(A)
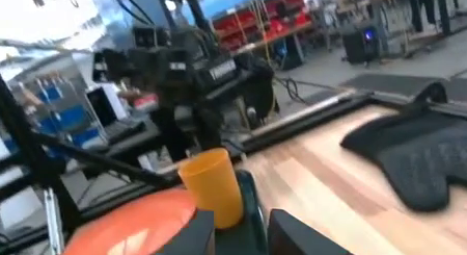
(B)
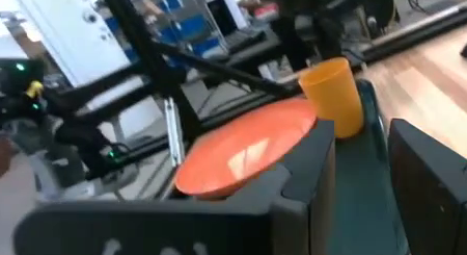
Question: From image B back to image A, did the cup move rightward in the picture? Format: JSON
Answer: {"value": "no"}

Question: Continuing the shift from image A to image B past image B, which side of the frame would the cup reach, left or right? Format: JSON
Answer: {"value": "right"}

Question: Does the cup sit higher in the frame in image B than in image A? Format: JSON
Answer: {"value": "yes"}

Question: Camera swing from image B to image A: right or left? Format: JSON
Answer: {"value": "right"}

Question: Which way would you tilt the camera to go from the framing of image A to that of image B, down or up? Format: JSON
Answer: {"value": "down"}

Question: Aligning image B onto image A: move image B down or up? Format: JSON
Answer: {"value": "down"}

